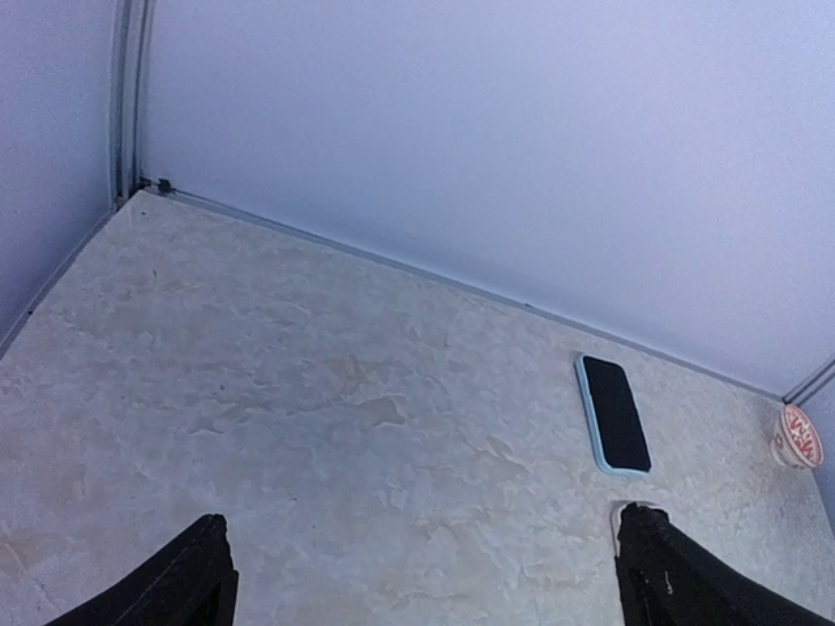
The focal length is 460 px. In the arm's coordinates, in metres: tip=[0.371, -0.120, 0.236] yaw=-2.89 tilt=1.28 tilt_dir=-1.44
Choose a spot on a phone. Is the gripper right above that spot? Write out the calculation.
Phone: pixel (619, 442)
Spot straight below the gripper: below the image
Gap right in the image ≈ 0.306 m
Gap up in the image ≈ 0.191 m
Image right, in the arm's axes = (cos(yaw), sin(yaw)) = (cos(-2.89), sin(-2.89)) = (-0.969, -0.249)
Image up, in the arm's axes = (-sin(yaw), cos(yaw)) = (0.249, -0.969)
Move = gap right · image right + gap up · image up = 0.306 · (-0.969, -0.249) + 0.191 · (0.249, -0.969) = (-0.249, -0.261) m
Goal = tip + move = (0.371, -0.120) + (-0.249, -0.261) = (0.122, -0.381) m
Distance to move = √((-0.249)² + (-0.261)²) = 0.361 m
Lined up (within 0.02 m)? 0.361 ≥ 0.02, so no
